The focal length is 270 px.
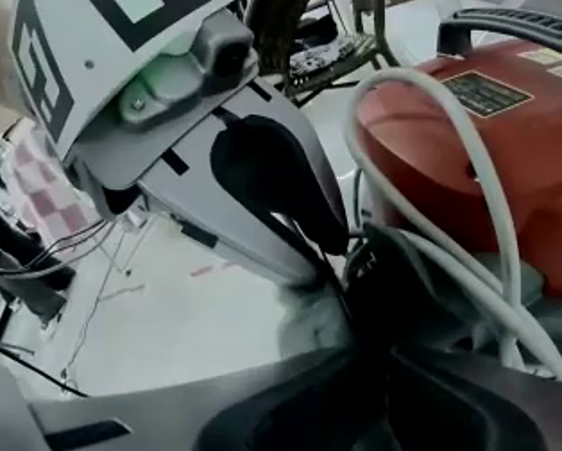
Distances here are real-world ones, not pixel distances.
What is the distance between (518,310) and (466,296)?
0.03 meters

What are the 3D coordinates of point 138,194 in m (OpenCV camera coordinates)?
(-0.069, -0.014, 0.135)

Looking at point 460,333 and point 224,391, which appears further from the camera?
point 460,333

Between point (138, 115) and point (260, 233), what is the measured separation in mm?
80

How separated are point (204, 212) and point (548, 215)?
0.15m

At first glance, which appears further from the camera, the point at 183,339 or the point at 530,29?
the point at 183,339

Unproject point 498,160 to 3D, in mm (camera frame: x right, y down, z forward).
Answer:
(89, -28, 86)

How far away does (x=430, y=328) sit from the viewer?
0.12 m

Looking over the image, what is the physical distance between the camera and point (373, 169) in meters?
0.13

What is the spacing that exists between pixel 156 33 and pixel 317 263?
13.8 cm

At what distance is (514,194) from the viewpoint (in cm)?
7.6

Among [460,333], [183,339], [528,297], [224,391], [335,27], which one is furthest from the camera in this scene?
[183,339]

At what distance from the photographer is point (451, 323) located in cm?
11.4

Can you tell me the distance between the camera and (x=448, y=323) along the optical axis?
0.11 meters

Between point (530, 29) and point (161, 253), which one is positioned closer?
point (530, 29)

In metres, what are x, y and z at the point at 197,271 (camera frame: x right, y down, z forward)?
(-0.285, 0.153, 0.965)

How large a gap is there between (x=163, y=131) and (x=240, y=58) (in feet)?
0.17

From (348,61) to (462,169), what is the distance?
0.45 m

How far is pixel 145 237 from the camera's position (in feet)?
4.51

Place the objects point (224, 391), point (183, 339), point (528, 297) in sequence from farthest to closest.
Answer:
1. point (183, 339)
2. point (528, 297)
3. point (224, 391)

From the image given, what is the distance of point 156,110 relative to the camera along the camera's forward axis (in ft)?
0.40

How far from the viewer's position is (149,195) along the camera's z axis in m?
0.13

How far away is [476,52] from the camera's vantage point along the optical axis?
14.8 centimetres
